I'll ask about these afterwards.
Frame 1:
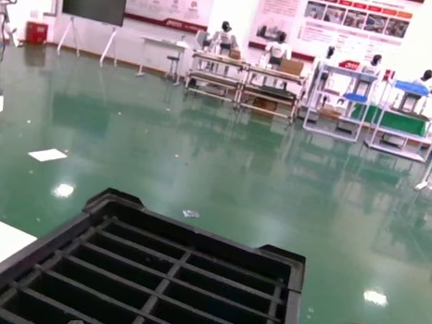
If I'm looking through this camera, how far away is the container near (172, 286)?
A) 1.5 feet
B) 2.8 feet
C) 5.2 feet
A) 1.5 feet
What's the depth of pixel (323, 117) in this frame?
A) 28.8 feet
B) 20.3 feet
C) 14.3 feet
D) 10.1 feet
B) 20.3 feet
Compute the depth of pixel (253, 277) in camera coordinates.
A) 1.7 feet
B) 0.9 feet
A) 1.7 feet
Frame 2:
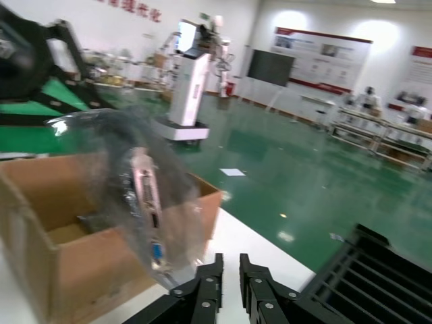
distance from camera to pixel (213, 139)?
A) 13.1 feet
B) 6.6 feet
A) 13.1 feet
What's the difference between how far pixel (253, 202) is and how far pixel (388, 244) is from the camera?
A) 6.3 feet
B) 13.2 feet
A) 6.3 feet
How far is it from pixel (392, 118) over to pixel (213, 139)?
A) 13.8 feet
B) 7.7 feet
A) 13.8 feet
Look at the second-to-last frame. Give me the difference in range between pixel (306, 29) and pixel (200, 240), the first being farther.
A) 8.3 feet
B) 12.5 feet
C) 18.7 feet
C) 18.7 feet
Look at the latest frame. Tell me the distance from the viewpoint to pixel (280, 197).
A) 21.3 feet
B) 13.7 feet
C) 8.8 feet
C) 8.8 feet
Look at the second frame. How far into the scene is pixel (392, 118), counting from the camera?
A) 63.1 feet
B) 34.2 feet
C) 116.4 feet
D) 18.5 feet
D) 18.5 feet
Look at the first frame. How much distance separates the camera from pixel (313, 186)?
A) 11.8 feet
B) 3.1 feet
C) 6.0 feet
A) 11.8 feet
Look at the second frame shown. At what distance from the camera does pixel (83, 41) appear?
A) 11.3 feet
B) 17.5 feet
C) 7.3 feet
B) 17.5 feet
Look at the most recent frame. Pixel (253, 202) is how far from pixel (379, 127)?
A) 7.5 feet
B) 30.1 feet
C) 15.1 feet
C) 15.1 feet
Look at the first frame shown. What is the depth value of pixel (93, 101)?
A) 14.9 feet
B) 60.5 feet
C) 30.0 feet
A) 14.9 feet
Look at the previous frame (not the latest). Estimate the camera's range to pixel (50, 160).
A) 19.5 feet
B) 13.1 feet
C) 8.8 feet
C) 8.8 feet
